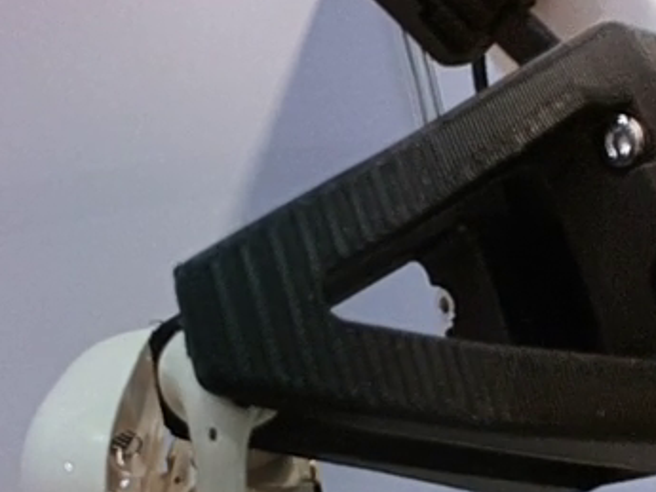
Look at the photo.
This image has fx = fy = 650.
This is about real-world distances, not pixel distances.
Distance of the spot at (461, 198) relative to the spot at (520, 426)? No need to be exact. roughly 27mm
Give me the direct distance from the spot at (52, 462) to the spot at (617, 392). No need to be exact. roughly 65mm
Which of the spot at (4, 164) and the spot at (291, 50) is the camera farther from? The more distant is the spot at (291, 50).
